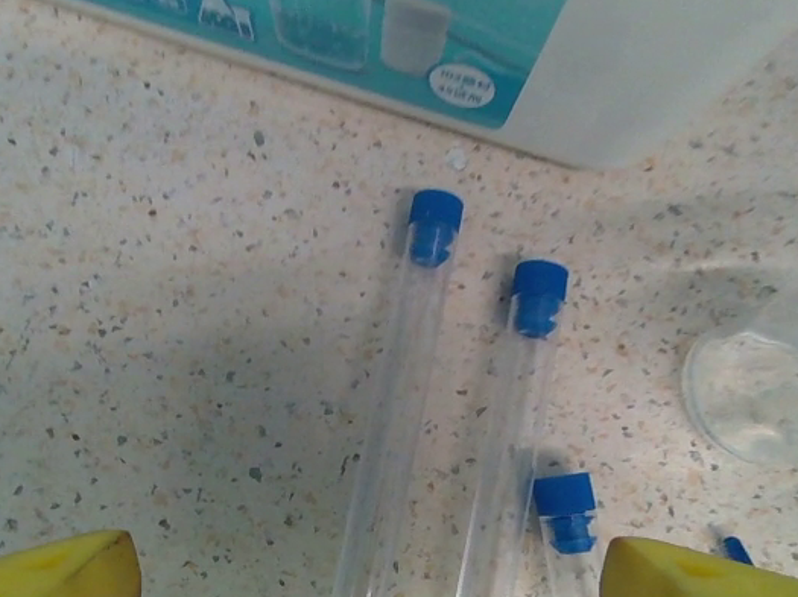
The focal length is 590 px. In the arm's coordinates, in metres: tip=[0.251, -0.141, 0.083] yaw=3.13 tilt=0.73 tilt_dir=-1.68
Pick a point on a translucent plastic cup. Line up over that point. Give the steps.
Translucent plastic cup: pixel (763, 382)
Spot straight below the gripper: (346, 541)
Gap right in the image ≈ 0.125 m
Gap up in the image ≈ 0.046 m
Image right, in the arm's axes = (cos(yaw), sin(yaw)) = (cos(3.13), sin(3.13)) = (-1.000, 0.012)
Image up, in the arm's axes = (-sin(yaw), cos(yaw)) = (-0.012, -1.000)
Move = gap right * image right + gap up * image up = 0.125 * (-1.000, 0.012) + 0.046 * (-0.012, -1.000) = (-0.126, -0.044) m
Goal = tip + move = (0.251, -0.141) + (-0.126, -0.044) = (0.125, -0.185) m
Distance to move = sqrt((-0.126)^2 + (-0.044)^2) = 0.133 m
Lined up already (within 0.02 m)? 0.133 >= 0.02, so no
